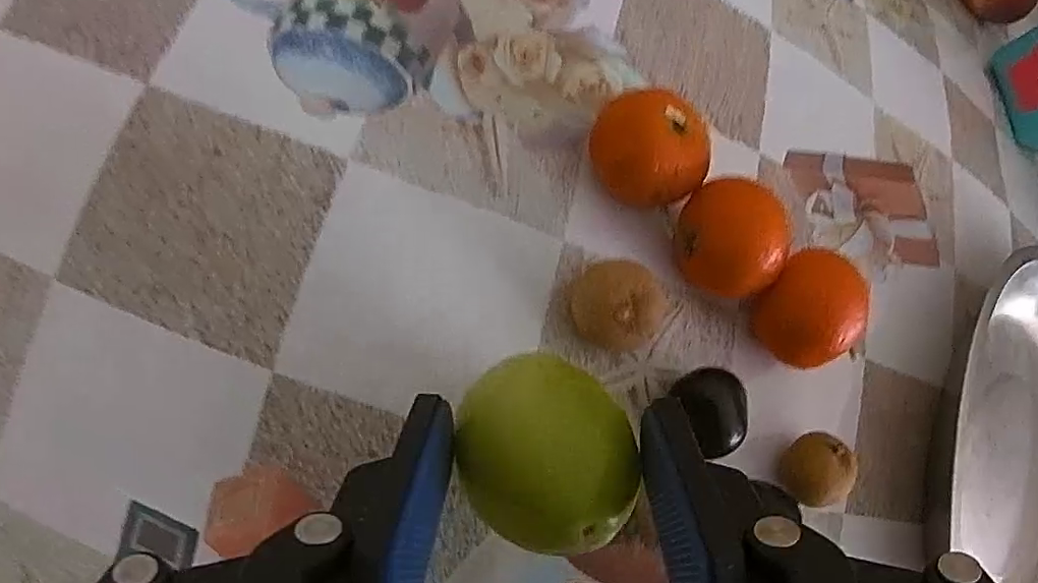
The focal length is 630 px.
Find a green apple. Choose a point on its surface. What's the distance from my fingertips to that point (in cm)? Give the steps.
Where the fingertips would meet: pixel (537, 410), depth ≈ 13.1 cm
Green apple: pixel (548, 461), depth ≈ 10.9 cm
Ahead = object depth − fingertip depth = 10.9 − 13.1 = -2.2 cm
Right of the fingertips ≈ 0.2 cm
Down from the fingertips ≈ 0.4 cm
Total distance = √(ahead² + right² + down²) = √((-2.2)² + 0.2² + 0.4²) = 2.2 cm
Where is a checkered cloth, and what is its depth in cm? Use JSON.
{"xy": [209, 277], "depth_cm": 14.5}
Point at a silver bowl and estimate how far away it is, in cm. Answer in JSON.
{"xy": [1023, 452], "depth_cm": 25.2}
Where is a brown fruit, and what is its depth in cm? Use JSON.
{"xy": [819, 465], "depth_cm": 17.4}
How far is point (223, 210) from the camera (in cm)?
15.0
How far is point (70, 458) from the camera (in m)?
0.118
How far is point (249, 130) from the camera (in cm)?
15.8
